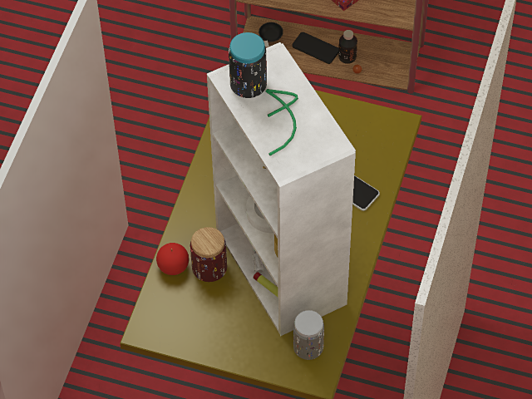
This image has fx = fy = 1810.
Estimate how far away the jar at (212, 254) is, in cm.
418.9
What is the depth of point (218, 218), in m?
4.29
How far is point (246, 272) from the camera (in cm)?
427.6
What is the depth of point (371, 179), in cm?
442.8
